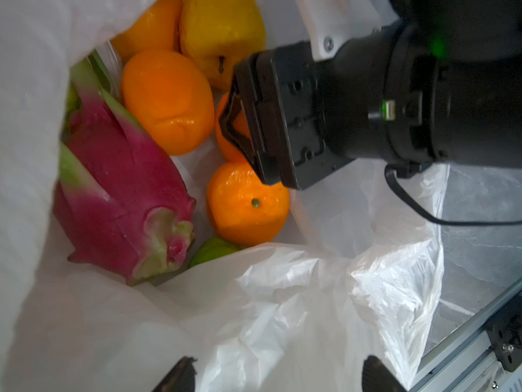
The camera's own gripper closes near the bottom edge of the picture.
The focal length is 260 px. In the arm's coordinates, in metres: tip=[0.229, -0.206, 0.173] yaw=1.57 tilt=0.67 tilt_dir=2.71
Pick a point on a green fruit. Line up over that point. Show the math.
Green fruit: at (213, 251)
Going straight down, the gripper lands at: (223, 306)
Error right in the picture ≈ -0.015 m
Error up in the picture ≈ 0.047 m
Picture right, in the arm's axes = (cos(yaw), sin(yaw)) = (cos(1.57), sin(1.57)) = (0.001, 1.000)
Picture up, in the arm's axes = (-sin(yaw), cos(yaw)) = (-1.000, 0.001)
Move = error right × picture right + error up × picture up = -0.015 × (0.001, 1.000) + 0.047 × (-1.000, 0.001) = (-0.047, -0.015) m
Target = tip + move = (0.229, -0.206) + (-0.047, -0.015) = (0.182, -0.221) m
Length of the move = √((-0.047)² + (-0.015)²) = 0.049 m
Lined up before moving (within 0.02 m)? 0.049 ≥ 0.02, so no
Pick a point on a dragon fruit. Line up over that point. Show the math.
Dragon fruit: at (112, 182)
Going straight down, the gripper lands at: (223, 306)
Error right in the picture ≈ -0.079 m
Error up in the picture ≈ 0.084 m
Picture right, in the arm's axes = (cos(yaw), sin(yaw)) = (cos(1.57), sin(1.57)) = (0.001, 1.000)
Picture up, in the arm's axes = (-sin(yaw), cos(yaw)) = (-1.000, 0.001)
Move = error right × picture right + error up × picture up = -0.079 × (0.001, 1.000) + 0.084 × (-1.000, 0.001) = (-0.084, -0.079) m
Target = tip + move = (0.229, -0.206) + (-0.084, -0.079) = (0.145, -0.285) m
Length of the move = √((-0.084)² + (-0.079)²) = 0.115 m
Lined up before moving (within 0.02 m)? 0.115 ≥ 0.02, so no
